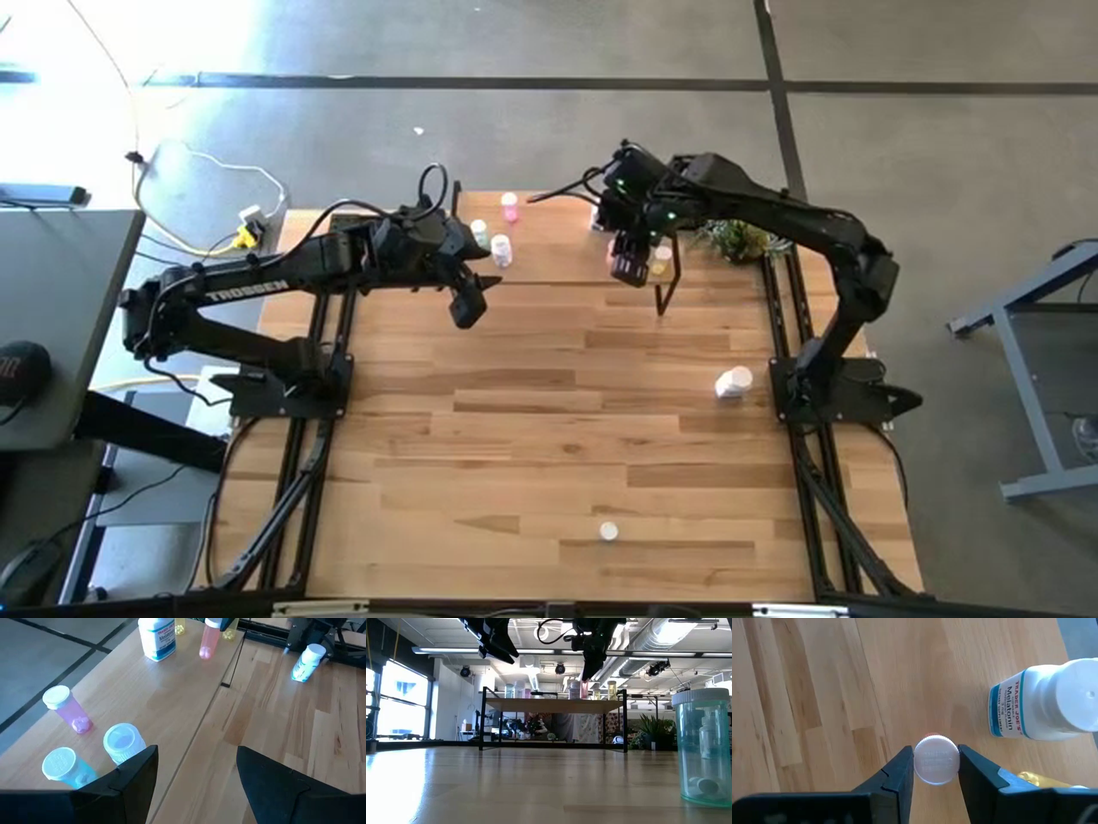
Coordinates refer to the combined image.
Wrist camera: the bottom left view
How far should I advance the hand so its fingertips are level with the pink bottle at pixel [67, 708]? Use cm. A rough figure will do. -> 9 centimetres
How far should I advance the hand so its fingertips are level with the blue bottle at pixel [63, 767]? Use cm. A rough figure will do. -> 3 centimetres
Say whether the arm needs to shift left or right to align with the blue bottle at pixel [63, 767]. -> left
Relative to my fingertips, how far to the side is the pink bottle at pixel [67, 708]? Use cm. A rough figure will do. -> left 13 centimetres
